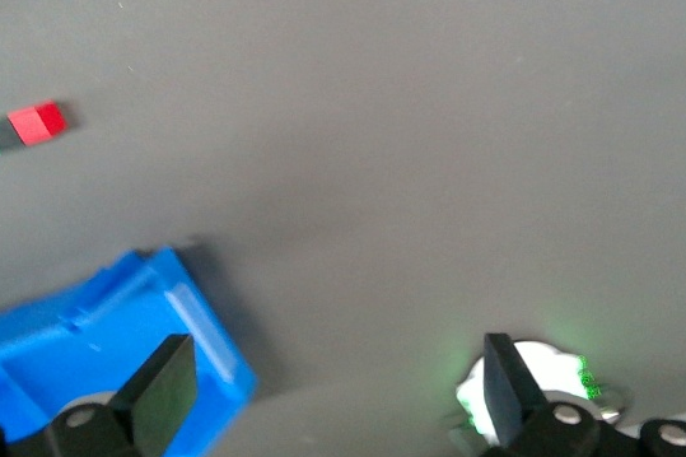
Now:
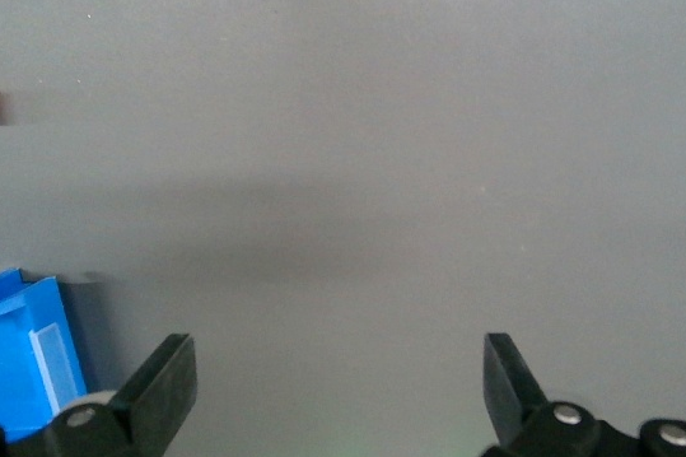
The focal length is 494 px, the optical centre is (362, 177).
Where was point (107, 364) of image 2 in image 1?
[233, 307]
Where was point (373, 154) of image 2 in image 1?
[413, 56]
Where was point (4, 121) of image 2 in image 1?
[80, 125]
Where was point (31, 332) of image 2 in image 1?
[166, 293]
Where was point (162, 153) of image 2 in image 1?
[224, 111]
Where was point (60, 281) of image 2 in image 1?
[174, 248]
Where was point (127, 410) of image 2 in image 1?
on the gripper
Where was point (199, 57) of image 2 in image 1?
[231, 13]
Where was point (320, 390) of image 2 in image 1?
[418, 277]
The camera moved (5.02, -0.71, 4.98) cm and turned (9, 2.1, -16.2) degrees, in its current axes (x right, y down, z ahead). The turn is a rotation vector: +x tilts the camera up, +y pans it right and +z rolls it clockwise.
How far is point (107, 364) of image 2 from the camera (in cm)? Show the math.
Same point in image 1: (233, 307)
Lens distortion: small
Without the rotation = (233, 307) rotated by (-9, -2.1, 16.2) degrees = (162, 348)
Disparity in x = 162 - 107 = 55 px
Pixels from centre = 162 - 362 = -200 px
Depth = (focal length * move right - pixels from centre * move ahead) / disparity = (494 * 5.02 - (-200) * 4.98) / 55 = (2479.88 - (-996)) / 55 = 3475.88 / 55 = 63.2 cm
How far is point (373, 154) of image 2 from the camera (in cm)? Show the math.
Same point in image 1: (413, 56)
Lens distortion: small
Without the rotation = (413, 56) rotated by (-9, -2.1, 16.2) degrees = (414, 151)
Disparity in x = 414 - 373 = 41 px
Pixels from centre = 414 - 362 = 52 px
Depth = (focal length * move right - pixels from centre * move ahead) / disparity = (494 * 5.02 - 52 * 4.98) / 41 = (2479.88 - 258.96) / 41 = 2220.92 / 41 = 54.2 cm
